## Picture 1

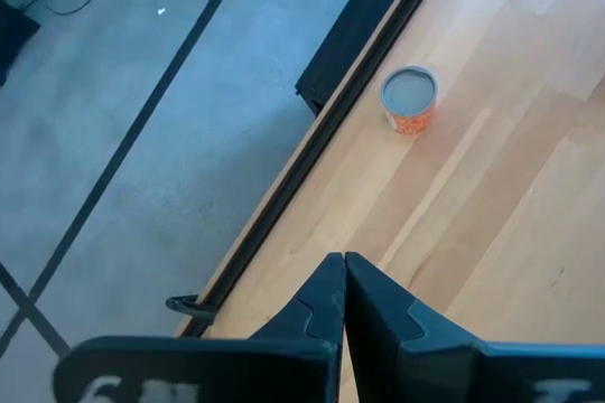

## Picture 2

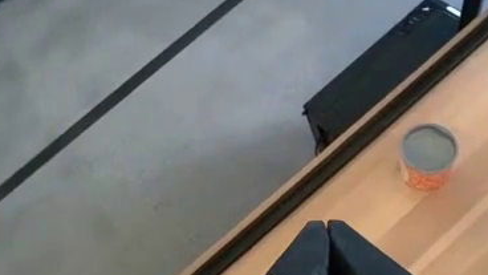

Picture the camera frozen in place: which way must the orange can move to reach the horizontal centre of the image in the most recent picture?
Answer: Left.
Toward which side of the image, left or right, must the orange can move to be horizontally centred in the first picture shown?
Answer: Left.
